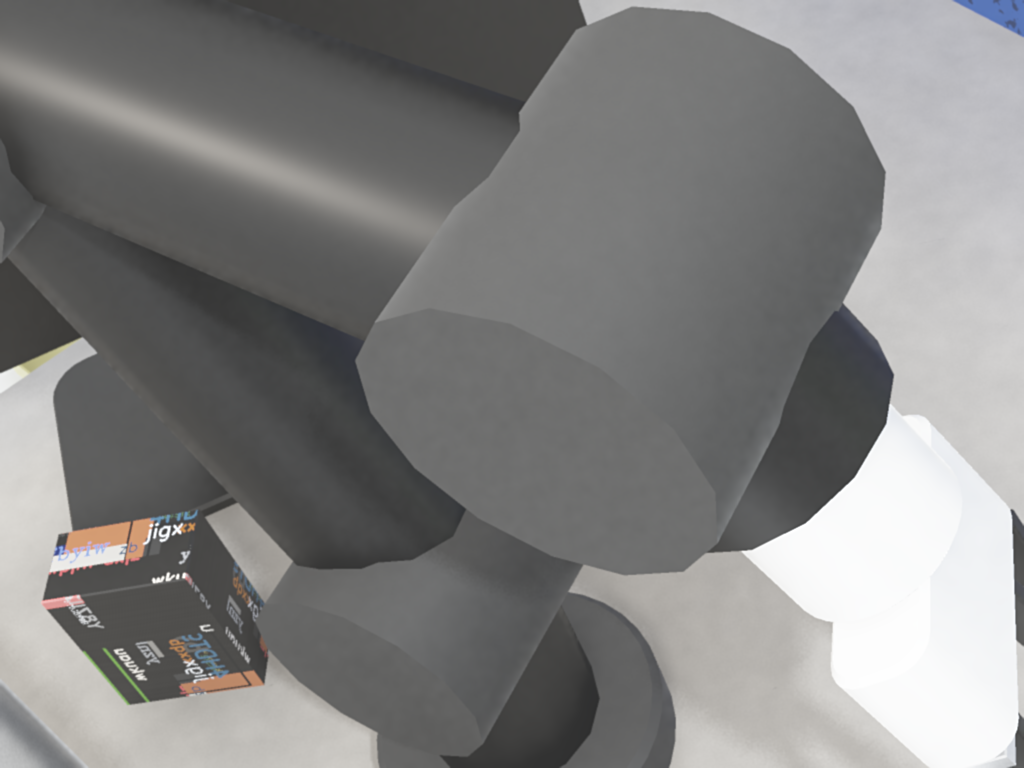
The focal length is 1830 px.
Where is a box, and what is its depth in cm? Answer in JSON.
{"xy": [158, 608], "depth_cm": 91.4}
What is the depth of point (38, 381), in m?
1.185
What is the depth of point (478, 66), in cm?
100.3
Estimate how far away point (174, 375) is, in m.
0.666
